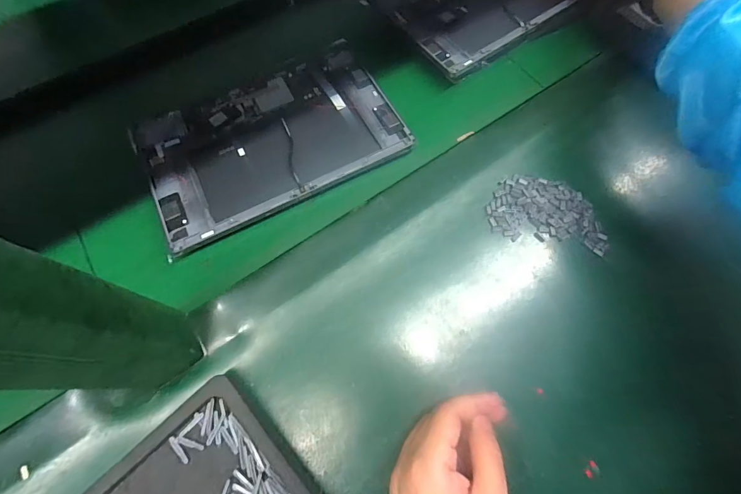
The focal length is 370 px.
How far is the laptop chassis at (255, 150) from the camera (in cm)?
39.3
